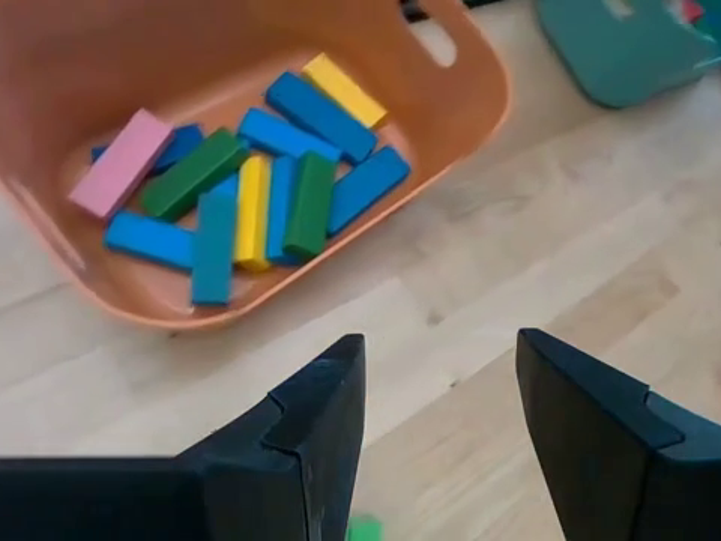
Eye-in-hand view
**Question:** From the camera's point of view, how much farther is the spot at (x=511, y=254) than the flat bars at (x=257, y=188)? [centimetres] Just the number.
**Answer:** 7.5

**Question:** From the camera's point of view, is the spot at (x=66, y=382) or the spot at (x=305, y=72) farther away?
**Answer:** spot at (x=305, y=72)

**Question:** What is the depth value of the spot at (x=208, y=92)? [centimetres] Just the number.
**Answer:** 36.6

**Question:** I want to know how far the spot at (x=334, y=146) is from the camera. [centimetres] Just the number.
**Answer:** 36.9

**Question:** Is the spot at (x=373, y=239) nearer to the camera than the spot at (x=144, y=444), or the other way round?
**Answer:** spot at (x=144, y=444)

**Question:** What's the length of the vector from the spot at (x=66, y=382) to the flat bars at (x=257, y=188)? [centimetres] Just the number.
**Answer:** 16.4

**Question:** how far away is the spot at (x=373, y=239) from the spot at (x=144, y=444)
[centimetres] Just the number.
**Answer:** 20.4

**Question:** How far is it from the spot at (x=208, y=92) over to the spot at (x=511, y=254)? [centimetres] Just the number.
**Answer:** 27.1

